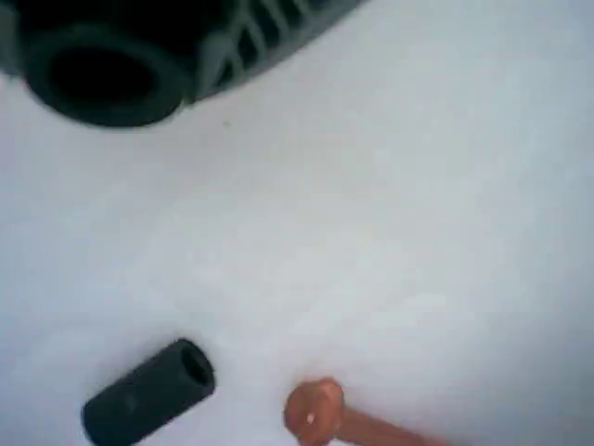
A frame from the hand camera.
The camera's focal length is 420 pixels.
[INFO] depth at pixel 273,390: 19.2 cm
